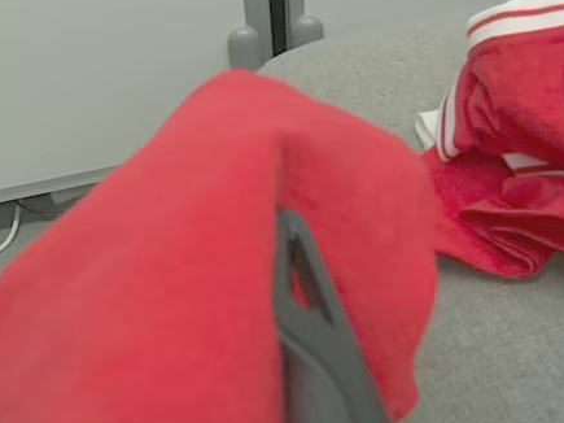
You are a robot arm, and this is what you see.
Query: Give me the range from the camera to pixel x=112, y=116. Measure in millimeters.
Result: 784 millimeters or so.
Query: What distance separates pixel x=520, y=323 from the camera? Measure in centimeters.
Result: About 25.5 centimeters from the camera.
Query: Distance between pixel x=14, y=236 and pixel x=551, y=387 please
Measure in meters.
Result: Looks like 0.770 meters.
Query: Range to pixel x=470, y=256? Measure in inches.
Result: Around 10.7 inches.
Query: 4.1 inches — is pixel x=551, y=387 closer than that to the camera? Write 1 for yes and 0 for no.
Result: 0
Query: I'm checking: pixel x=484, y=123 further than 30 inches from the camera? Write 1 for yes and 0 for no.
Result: 0
